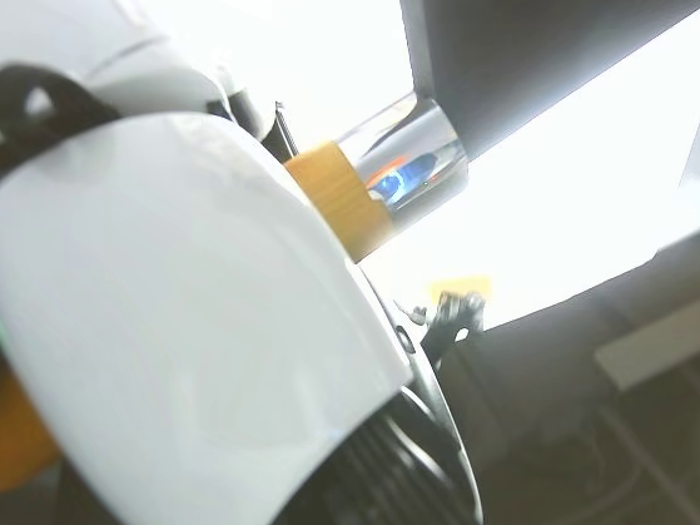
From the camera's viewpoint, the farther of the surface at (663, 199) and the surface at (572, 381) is the surface at (572, 381).
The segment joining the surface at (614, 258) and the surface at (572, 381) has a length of 144 cm.
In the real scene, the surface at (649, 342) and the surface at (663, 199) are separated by 150 cm, point to point.
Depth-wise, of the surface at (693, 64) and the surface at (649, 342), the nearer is the surface at (693, 64).
